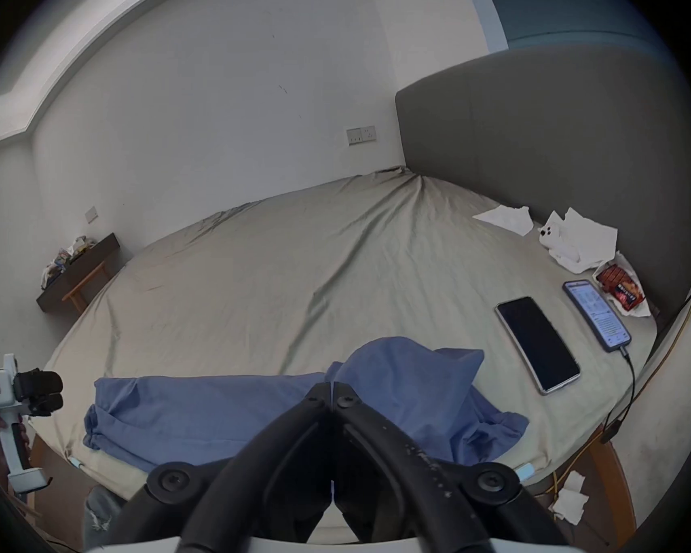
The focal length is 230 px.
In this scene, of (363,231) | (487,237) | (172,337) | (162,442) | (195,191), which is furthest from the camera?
(195,191)

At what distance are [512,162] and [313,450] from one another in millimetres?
770

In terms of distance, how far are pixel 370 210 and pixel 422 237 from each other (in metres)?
0.273

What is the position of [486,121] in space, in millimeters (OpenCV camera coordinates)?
(447, -488, 528)

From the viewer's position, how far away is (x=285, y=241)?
0.666 metres

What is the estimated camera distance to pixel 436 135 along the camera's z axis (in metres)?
0.862

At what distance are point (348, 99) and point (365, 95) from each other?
4.20 inches

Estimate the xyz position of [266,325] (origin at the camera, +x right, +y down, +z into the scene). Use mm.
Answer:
(-135, 84, 372)

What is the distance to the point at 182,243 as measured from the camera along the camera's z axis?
38.93 inches

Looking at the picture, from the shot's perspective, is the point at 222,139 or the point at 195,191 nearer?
the point at 222,139

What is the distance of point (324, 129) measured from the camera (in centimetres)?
119.5

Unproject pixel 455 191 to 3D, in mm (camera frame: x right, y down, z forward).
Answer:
(428, -328, 789)

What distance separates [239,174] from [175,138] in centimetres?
53.0

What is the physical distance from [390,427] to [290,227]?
30.38 inches

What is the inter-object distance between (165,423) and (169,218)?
1564mm

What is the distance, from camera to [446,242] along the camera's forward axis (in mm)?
493

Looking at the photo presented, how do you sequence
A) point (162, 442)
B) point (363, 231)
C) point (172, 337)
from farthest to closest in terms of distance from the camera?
point (363, 231)
point (172, 337)
point (162, 442)

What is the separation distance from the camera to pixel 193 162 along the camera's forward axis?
44.51 inches

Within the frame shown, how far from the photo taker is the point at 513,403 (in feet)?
0.609

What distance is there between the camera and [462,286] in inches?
14.23

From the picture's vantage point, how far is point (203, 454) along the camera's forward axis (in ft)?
0.606

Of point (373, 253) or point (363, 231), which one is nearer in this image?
point (373, 253)

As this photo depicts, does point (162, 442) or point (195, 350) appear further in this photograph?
point (195, 350)
